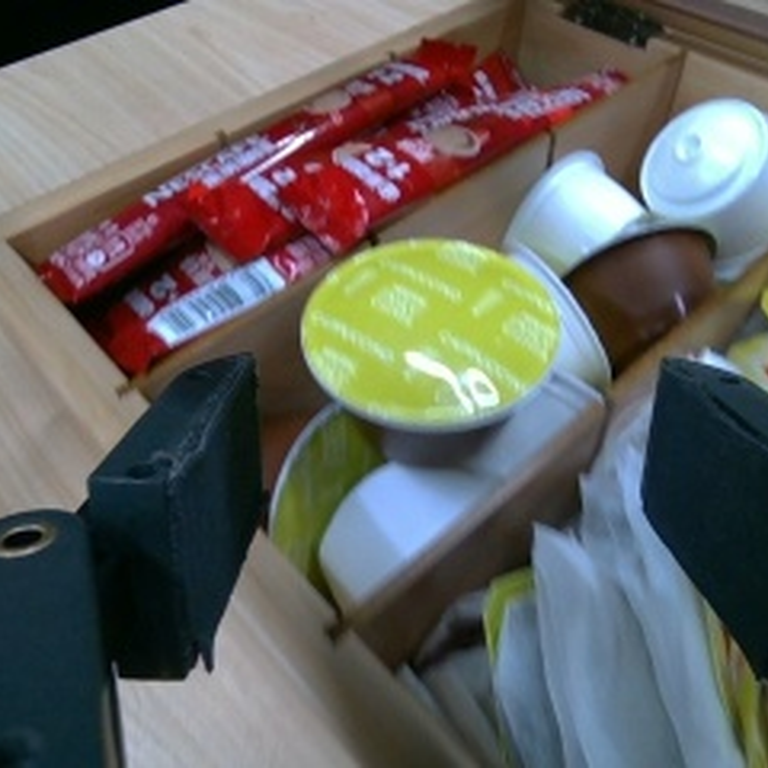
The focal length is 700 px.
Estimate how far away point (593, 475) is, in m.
0.133
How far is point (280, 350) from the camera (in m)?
0.171
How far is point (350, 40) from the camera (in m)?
0.400
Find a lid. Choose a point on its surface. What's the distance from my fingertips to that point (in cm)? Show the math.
Where the fingertips would meet: pixel (453, 424), depth ≈ 11.2 cm
Lid: pixel (430, 321), depth ≈ 14.3 cm
Ahead = object depth − fingertip depth = 14.3 − 11.2 = 3.1 cm
Right of the fingertips ≈ -0.2 cm
Down from the fingertips ≈ -1.9 cm
Straight-line distance = √(ahead² + right² + down²) = √(3.1² + (-0.2)² + (-1.9)²) = 3.6 cm
